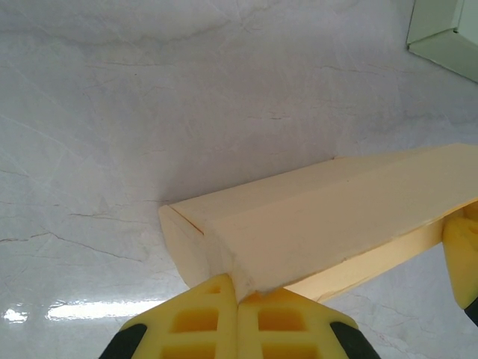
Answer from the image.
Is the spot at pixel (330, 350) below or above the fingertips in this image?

below

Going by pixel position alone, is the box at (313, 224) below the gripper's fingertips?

no

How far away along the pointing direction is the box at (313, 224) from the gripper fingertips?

1.3 cm

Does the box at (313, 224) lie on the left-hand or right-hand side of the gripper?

right

